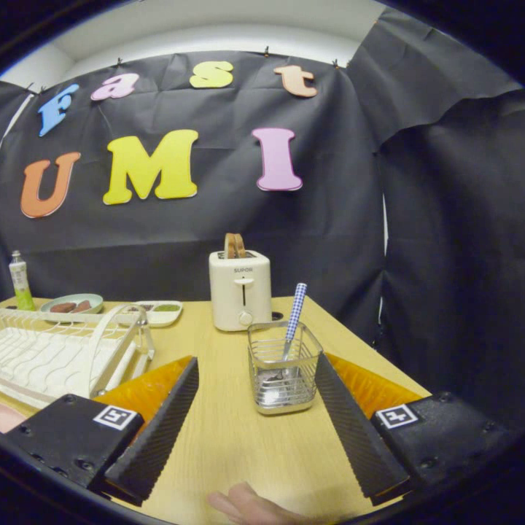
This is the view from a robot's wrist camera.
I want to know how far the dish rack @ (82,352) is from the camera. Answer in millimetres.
The camera is 305 mm from the dish rack @ (82,352).
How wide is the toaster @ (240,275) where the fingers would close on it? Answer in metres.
roughly 0.118 m
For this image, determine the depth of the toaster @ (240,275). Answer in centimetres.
44.1 cm.
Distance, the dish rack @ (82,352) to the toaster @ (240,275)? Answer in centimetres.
About 35.5 cm.
